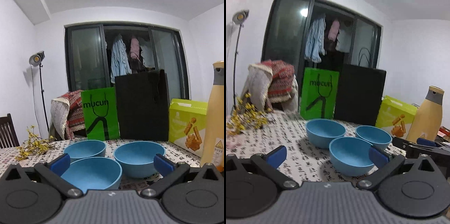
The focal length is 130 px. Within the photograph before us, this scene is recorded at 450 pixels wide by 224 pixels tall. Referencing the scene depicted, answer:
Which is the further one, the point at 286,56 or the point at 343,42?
the point at 343,42

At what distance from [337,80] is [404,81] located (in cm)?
255.9

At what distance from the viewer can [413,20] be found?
2150 mm

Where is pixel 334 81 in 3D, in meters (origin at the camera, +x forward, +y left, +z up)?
(0.714, 0.021, 0.172)

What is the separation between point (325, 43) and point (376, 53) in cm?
123.3

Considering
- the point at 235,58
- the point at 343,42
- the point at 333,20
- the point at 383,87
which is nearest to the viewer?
the point at 383,87

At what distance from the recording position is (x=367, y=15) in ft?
7.298

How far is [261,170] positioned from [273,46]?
7.305 ft

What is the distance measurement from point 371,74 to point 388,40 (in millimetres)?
2835

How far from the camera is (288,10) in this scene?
1578mm

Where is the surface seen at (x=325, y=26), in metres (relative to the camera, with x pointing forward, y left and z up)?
(2.489, 0.253, 1.980)

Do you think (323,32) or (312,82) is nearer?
(312,82)

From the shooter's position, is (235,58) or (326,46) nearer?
(235,58)

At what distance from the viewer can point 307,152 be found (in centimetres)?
43.7

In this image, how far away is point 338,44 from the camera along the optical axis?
2.974 m

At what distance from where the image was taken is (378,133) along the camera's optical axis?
0.562 meters

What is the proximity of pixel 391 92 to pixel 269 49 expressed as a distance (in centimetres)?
281.5

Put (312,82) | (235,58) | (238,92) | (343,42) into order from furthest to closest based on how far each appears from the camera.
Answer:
1. (343,42)
2. (238,92)
3. (235,58)
4. (312,82)

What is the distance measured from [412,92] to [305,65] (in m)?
2.432

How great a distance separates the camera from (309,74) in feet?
2.114

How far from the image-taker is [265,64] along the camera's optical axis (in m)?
1.020

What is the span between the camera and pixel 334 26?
251.1 cm

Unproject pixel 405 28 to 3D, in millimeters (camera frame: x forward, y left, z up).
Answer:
(2394, -1749, 2084)
